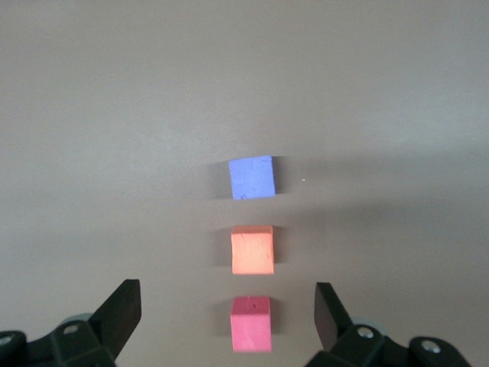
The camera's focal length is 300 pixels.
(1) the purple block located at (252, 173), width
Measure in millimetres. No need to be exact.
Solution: 61
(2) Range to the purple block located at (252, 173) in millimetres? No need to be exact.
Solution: 425
